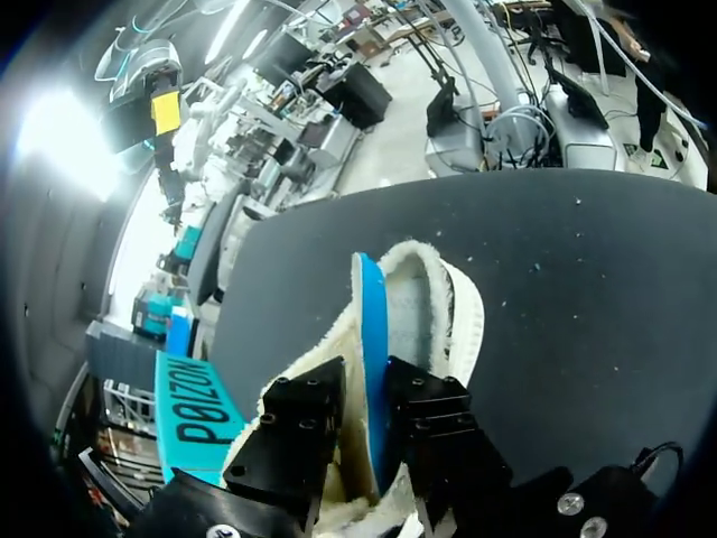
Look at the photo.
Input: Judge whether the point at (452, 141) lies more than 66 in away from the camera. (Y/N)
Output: N
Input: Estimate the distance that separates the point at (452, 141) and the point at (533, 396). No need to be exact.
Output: Straight line: 37 in.
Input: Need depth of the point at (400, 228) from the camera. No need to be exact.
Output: That's 9 in.
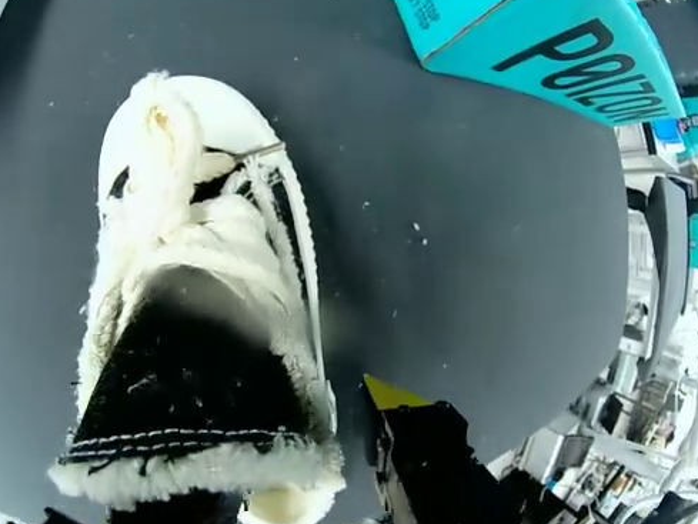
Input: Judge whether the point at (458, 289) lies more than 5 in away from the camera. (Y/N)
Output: Y
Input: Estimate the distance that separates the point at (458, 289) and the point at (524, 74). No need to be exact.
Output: Straight line: 7 in.
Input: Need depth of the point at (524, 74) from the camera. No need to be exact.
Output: That's 7 in.
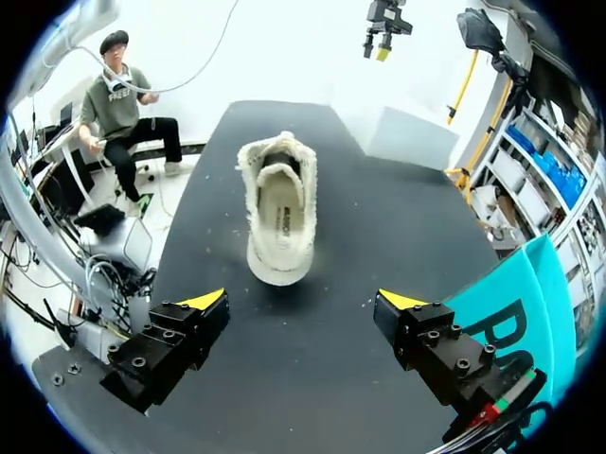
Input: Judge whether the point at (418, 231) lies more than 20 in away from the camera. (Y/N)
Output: N
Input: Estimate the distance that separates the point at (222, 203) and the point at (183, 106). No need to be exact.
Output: Straight line: 60 in.
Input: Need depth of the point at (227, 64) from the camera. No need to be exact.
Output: That's 40 in.
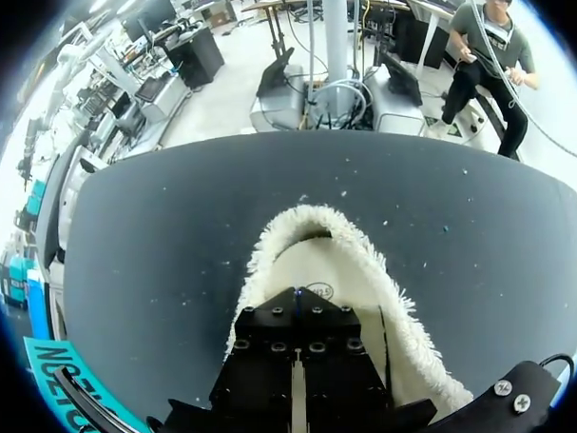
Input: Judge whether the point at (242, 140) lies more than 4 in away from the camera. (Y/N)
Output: Y
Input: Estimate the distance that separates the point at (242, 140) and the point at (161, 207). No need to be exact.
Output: Straight line: 4 in.
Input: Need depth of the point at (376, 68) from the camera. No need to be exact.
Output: That's 31 in.
